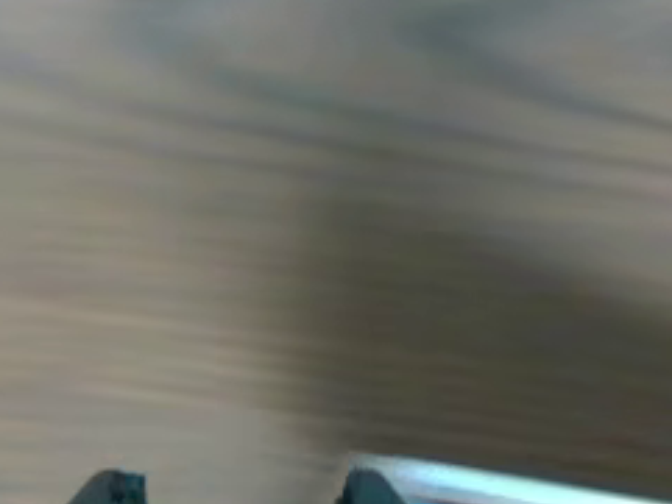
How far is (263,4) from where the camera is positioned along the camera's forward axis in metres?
0.328

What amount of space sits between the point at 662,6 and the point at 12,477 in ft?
0.902

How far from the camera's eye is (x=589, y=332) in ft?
0.975

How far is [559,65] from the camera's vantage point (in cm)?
32.7

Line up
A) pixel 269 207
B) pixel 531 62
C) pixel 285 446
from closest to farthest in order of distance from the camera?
pixel 285 446 < pixel 269 207 < pixel 531 62

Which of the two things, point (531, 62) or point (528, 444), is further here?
point (531, 62)

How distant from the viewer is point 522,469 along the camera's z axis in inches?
11.10

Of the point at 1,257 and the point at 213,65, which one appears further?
the point at 213,65

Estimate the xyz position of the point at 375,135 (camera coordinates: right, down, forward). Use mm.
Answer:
(12, -41, 314)

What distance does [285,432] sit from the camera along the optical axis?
28.1cm

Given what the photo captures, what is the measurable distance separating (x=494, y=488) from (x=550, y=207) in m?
0.093

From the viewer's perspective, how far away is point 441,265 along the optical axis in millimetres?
301

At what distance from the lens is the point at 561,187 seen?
1.025 ft

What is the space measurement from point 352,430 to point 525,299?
0.070 metres

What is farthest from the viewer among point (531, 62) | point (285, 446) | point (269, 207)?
point (531, 62)

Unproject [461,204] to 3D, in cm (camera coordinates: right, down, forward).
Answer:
(4.0, -1.6, 30.8)

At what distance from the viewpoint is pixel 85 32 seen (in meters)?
0.321

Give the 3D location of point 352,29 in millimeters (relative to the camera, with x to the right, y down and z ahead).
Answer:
(5, -81, 327)

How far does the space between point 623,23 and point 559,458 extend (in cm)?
15.6

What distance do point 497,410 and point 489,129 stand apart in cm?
9.5

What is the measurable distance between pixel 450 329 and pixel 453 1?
0.122 m

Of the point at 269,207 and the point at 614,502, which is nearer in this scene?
the point at 614,502

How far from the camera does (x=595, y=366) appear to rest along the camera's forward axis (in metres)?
0.294
